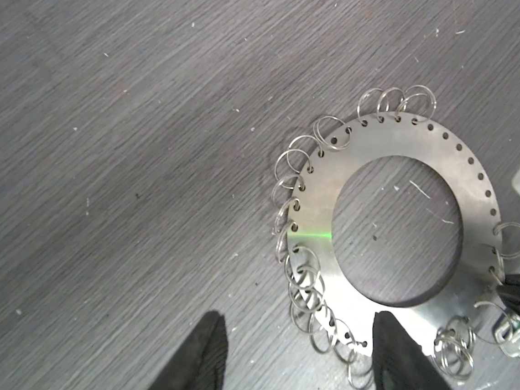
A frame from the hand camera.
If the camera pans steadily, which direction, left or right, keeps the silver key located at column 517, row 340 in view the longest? right
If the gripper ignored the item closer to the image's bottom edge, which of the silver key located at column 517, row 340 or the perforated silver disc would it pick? the perforated silver disc
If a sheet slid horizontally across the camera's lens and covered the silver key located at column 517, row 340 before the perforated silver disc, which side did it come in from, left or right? right
